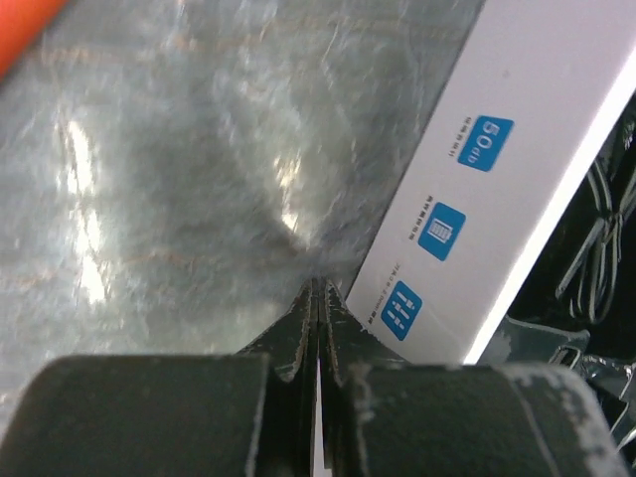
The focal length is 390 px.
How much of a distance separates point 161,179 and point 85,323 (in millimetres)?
54

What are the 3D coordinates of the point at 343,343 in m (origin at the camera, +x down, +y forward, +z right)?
(0.024, 0.090, 0.004)

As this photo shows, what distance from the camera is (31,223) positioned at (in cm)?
10.9

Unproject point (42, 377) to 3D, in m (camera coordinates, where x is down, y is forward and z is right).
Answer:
(0.012, 0.035, -0.026)

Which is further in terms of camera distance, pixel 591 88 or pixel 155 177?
pixel 155 177

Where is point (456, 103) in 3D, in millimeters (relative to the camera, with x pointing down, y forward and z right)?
(-44, 125, 43)

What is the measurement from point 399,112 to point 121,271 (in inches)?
4.20

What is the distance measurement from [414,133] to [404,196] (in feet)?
0.079

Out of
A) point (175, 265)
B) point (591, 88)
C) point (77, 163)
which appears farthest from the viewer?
point (175, 265)

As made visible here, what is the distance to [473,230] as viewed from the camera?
0.344ft

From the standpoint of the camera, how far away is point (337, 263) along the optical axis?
0.150m

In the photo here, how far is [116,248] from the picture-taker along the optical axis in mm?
120

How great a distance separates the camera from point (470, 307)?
100 mm

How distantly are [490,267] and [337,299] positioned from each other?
0.161 feet

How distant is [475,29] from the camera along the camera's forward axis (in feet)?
0.427

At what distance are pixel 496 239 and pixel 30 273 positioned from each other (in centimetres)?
13.2

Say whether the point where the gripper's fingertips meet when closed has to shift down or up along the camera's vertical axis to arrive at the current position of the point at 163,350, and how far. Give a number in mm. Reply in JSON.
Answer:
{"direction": "down", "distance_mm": 21}

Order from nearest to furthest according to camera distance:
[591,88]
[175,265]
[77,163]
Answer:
1. [591,88]
2. [77,163]
3. [175,265]

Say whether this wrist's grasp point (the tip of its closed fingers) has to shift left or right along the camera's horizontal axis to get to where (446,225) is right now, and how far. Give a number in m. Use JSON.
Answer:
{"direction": "right", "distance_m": 0.038}

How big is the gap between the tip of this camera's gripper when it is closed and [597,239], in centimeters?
11.8

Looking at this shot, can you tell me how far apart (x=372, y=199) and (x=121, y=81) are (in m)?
0.088

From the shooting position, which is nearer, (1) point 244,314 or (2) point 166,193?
(2) point 166,193

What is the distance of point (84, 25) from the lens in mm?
97

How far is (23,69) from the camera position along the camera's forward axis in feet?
0.315

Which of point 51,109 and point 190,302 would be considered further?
point 190,302

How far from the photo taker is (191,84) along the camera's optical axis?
110 millimetres

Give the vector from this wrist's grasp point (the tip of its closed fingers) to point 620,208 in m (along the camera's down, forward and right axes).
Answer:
(-0.032, 0.014, 0.127)
